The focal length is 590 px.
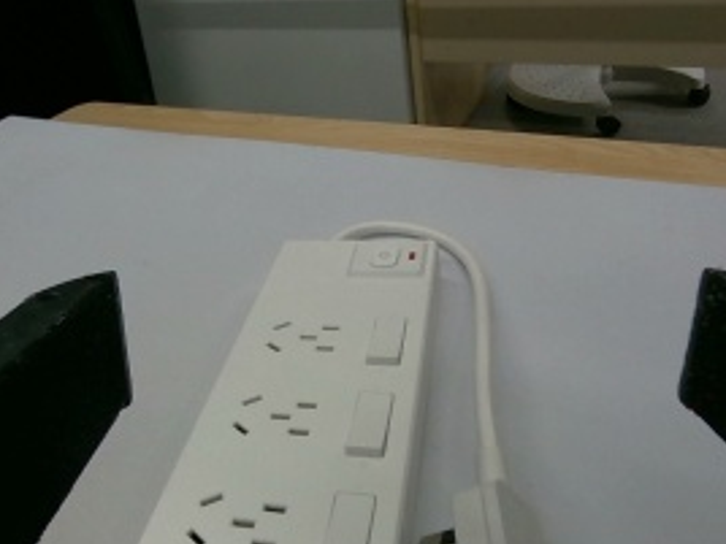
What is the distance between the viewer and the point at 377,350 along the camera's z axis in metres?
0.246

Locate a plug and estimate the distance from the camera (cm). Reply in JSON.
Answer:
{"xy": [491, 531], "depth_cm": 17.1}

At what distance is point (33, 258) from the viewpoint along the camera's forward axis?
1.281ft

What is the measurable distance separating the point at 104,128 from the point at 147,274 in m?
0.286

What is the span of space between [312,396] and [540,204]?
0.676ft

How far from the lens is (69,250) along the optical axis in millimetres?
393

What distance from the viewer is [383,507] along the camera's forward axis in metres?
0.192

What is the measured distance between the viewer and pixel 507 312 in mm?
293

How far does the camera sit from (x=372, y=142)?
49.8 centimetres

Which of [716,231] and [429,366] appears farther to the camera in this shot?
[716,231]

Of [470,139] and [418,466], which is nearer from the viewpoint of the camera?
[418,466]

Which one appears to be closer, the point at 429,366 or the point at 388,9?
the point at 429,366

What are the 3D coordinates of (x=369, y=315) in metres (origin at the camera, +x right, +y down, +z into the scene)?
(0.003, 0.019, 0.267)

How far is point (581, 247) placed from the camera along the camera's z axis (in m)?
0.326

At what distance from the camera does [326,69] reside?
151.7 centimetres

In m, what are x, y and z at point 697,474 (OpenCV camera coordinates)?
(0.119, 0.073, 0.214)

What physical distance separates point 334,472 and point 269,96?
1540mm

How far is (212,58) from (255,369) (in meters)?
1.545
